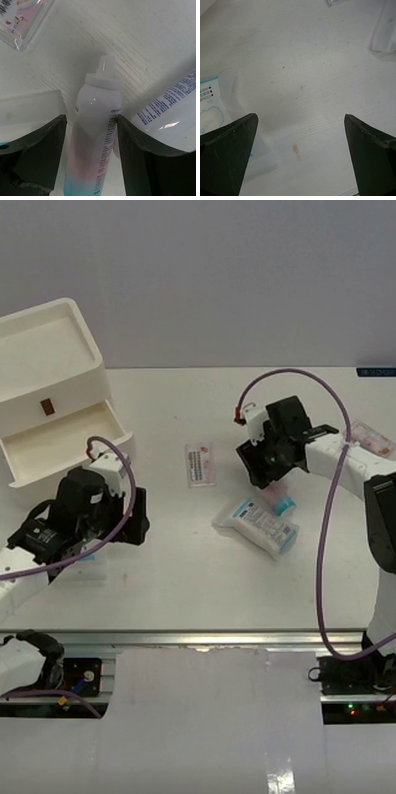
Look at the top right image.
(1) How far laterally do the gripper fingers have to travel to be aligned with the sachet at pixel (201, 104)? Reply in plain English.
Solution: My estimate is 133 mm to the left.
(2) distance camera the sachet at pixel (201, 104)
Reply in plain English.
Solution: 208 mm or so.
